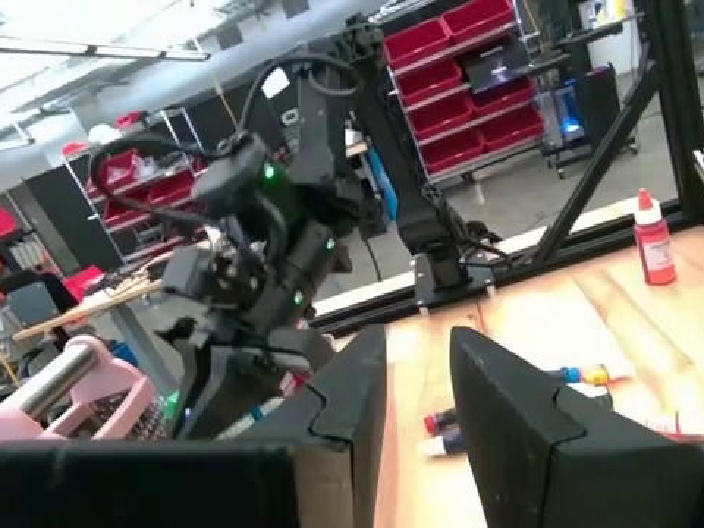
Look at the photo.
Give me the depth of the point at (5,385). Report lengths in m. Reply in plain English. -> From where the picture was taken, the point at (5,385) is about 2.74 meters away.
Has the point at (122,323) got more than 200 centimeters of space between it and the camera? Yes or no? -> Yes
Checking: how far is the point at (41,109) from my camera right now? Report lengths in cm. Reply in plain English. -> From the lens, the point at (41,109) is about 464 centimeters away.
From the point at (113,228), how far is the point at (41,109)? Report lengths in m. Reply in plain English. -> Taking depth into account, the point at (113,228) and the point at (41,109) are 1.26 meters apart.
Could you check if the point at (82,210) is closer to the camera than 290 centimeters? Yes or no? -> No
